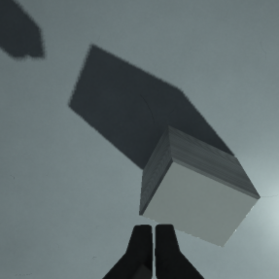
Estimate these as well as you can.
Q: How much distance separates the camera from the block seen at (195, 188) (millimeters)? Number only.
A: 149
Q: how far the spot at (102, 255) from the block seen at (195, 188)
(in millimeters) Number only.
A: 127
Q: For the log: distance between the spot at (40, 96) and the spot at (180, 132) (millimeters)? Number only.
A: 91
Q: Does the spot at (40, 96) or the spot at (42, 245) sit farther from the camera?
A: spot at (42, 245)
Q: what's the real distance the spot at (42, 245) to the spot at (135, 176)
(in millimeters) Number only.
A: 98
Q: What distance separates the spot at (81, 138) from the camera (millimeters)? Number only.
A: 201
